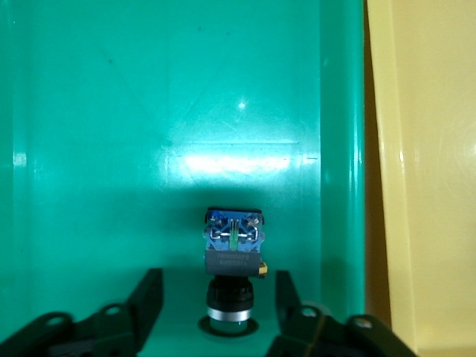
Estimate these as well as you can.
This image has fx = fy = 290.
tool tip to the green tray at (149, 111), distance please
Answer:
12.3 centimetres
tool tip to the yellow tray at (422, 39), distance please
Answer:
21.4 centimetres
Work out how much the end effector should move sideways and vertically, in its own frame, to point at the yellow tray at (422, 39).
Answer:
14.0 centimetres right; 15.3 centimetres up
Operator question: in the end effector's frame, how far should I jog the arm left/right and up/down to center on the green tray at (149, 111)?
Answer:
5.1 centimetres left; 10.2 centimetres up
